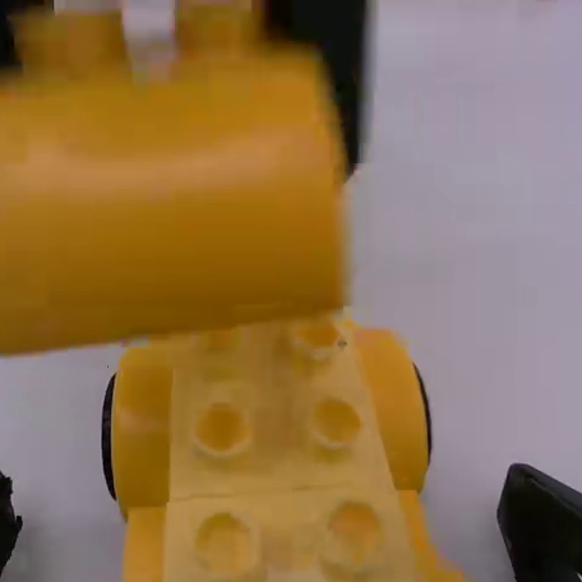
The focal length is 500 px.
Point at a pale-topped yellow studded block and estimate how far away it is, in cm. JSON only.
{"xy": [309, 549], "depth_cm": 6.0}
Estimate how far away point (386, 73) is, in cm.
26.2
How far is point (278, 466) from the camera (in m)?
0.067
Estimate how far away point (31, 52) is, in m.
0.053
